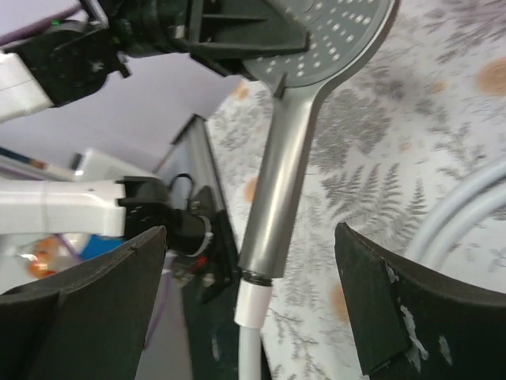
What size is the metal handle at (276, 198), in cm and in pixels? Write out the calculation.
Real span: about 12.6 cm
Endpoints: (259, 274), (302, 88)
Apparent span = sqrt((302 - 259)^2 + (274 - 88)^2) = 191 px
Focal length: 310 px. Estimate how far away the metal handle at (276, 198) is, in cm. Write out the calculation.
Depth = focal length * real span / apparent span = 310 * 12.6 / 191 = 20.5 cm
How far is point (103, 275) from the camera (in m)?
0.087
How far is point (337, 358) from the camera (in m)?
0.275
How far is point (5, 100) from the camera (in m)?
0.267
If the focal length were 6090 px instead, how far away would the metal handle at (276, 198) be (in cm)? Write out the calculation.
Depth = focal length * real span / apparent span = 6090 * 12.6 / 191 = 401.7 cm
